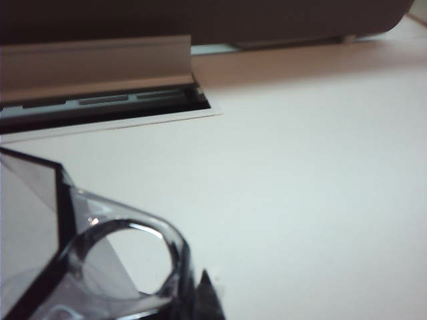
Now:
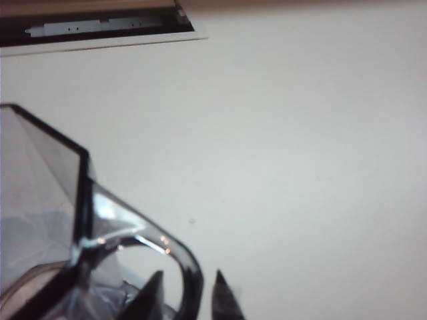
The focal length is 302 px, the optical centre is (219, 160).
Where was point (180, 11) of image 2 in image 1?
[198, 89]
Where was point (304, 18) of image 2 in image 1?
[301, 93]
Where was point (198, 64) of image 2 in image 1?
[214, 139]
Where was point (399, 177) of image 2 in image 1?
[378, 240]
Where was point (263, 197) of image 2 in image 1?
[269, 258]
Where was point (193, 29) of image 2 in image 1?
[209, 106]
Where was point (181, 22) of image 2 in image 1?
[199, 99]
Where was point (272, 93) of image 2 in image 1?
[275, 165]
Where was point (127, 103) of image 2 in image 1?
[160, 176]
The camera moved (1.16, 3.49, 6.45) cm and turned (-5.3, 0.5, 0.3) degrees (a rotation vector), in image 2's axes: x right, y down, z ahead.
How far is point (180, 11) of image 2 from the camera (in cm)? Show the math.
Match in image 1: (198, 89)
Lens distortion: small
Corrected for the turn = (198, 89) rotated by (5.3, -0.5, -0.3) degrees = (194, 59)
Disparity in y = 59 - 11 = 48 px
Pixels from centre = 59 - 160 = -101 px
Depth = (focal length × move down - pixels from centre × move ahead) / disparity = (302 × 3.49 - (-101) × 6.45) / 48 = (1053.98 - (-651.45)) / 48 = 1705.43 / 48 = 35.5 cm
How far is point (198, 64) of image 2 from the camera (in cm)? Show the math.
Match in image 1: (214, 139)
Lens distortion: small
Corrected for the turn = (214, 139) rotated by (5.3, -0.5, -0.3) degrees = (211, 111)
Disparity in y = 111 - 64 = 47 px
Pixels from centre = 111 - 160 = -49 px
Depth = (focal length × move down - pixels from centre × move ahead) / disparity = (302 × 3.49 - (-49) × 6.45) / 47 = (1053.98 - (-316.05)) / 47 = 1370.03 / 47 = 29.1 cm
